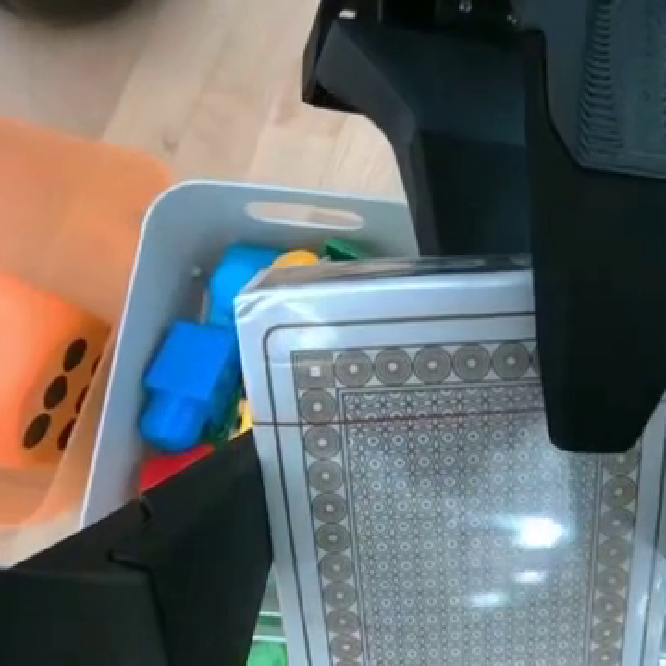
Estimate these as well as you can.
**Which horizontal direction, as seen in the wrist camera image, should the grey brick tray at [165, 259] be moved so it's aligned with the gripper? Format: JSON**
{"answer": "right"}

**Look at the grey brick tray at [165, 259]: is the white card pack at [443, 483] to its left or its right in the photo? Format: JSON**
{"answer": "right"}

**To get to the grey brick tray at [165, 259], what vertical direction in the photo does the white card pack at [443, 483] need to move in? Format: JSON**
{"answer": "up"}

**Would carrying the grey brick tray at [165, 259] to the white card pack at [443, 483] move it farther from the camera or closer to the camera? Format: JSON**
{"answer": "closer"}

